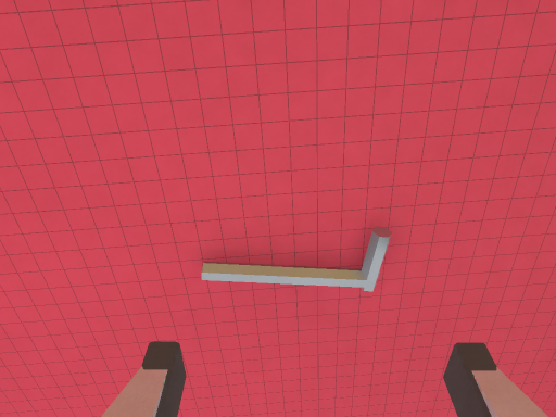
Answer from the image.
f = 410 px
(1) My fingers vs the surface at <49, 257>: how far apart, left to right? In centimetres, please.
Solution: left: 8.9 centimetres
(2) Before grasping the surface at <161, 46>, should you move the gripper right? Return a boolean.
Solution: false
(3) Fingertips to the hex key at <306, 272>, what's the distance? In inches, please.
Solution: 1.3 inches
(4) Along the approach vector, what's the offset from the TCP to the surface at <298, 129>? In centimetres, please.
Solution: 3.6 centimetres
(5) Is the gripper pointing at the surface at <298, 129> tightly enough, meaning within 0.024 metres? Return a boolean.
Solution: false
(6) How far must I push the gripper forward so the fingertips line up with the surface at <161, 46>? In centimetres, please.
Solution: 3.4 centimetres
